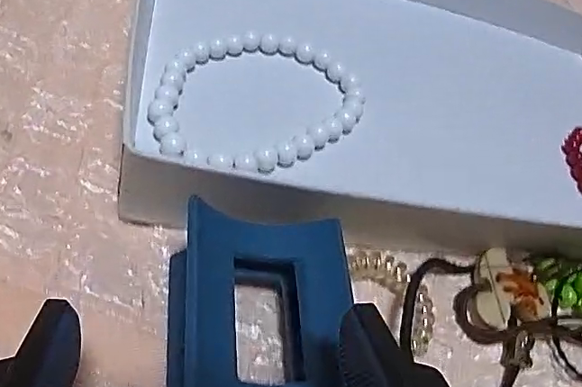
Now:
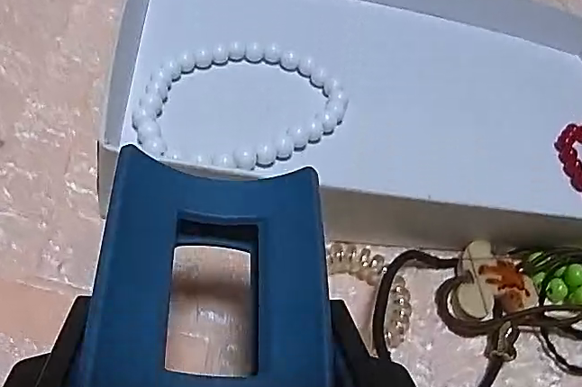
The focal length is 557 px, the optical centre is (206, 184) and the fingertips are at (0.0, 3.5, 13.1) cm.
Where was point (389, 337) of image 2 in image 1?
[415, 345]
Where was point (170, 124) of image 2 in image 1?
[187, 119]
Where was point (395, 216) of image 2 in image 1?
[416, 223]
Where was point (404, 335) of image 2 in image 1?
[428, 343]
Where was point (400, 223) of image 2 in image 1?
[420, 230]
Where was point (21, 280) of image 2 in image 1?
[38, 288]
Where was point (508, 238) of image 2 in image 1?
[522, 245]
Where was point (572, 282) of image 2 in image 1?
out of view
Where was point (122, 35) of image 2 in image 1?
[139, 25]
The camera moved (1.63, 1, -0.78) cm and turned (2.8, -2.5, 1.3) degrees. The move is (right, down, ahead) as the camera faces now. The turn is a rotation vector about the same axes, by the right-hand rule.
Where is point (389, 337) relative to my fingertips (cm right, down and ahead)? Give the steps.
In image 1: (415, 345)
Lens distortion: too large to triangulate
Depth by eye: about 16.9 cm
Right of the camera: about 5.9 cm
Down from the camera: about 5.0 cm
From the fingertips = (right, down, depth) - fingertips = (5.9, 5.0, 16.9) - (0.0, 3.5, 13.1) = (5.9, 1.5, 3.8) cm
Is that point where the fingertips would close? no
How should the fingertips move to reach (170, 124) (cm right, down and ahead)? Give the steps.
In image 1: (187, 119)
Lens distortion: small
With the camera's turn undone = (187, 119) rotated by (-2.8, 2.5, -1.3) degrees = (210, 147)
Parallax in x = 210 - 170 = 40 px
Pixels from centre = 210 - 206 = 4 px
Depth = (focal length * move right - pixels from centre * move ahead) / parallax = (557 * 1.63 - 4 * (-0.78)) / 40 = (907.91 - (-3.12)) / 40 = 911.03 / 40 = 22.8 cm
Right of the camera = (x - centre x) * depth / focal length = (170 - 206) * 22.8 / 557 = -1.5 cm
Down from the camera = (y - centre y) * depth / focal length = (124 - 184) * 22.8 / 557 = -2.5 cm
From the fingertips = (right, down, depth) - fingertips = (-1.5, -2.5, 22.8) - (0.0, 3.5, 13.1) = (-1.5, -6.0, 9.7) cm
Is that point where the fingertips would close? no
